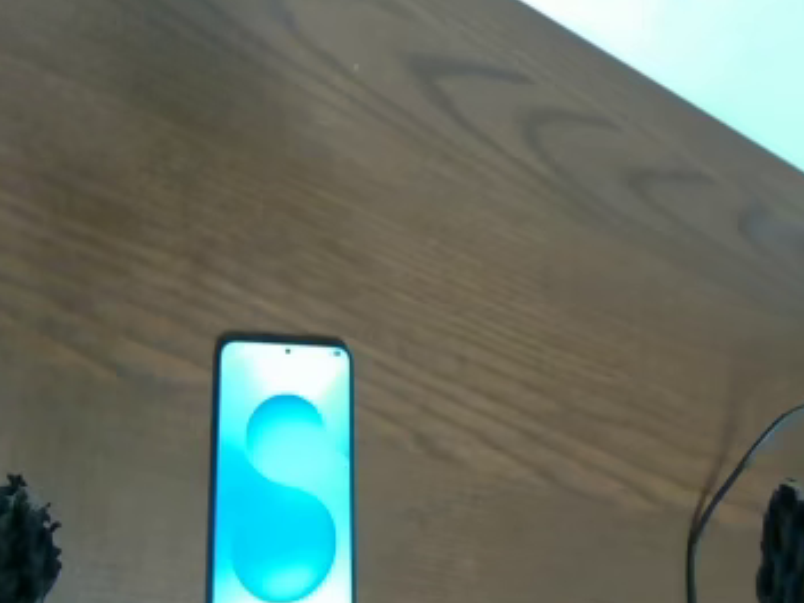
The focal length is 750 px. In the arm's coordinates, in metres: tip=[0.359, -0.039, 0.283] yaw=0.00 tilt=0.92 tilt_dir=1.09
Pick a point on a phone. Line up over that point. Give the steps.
Phone: at (279, 553)
Where the gripper would land: (71, 528)
Gap right in the picture ~ 0.097 m
Gap up in the picture ~ -0.011 m
Picture right, in the arm's axes = (cos(yaw), sin(yaw)) = (cos(0.00), sin(0.00)) = (1.000, 0.000)
Picture up, in the arm's axes = (-sin(yaw), cos(yaw)) = (0.000, 1.000)
Move = gap right * picture right + gap up * picture up = 0.097 * (1.000, 0.000) + (-0.011) * (0.000, 1.000) = (0.097, -0.011) m
Goal = tip + move = (0.359, -0.039) + (0.097, -0.011) = (0.456, -0.050) m
Distance to move = sqrt(0.097**2 + (-0.011)**2) = 0.098 m
Already lined up (within 0.02 m)? 0.098 >= 0.02, so no
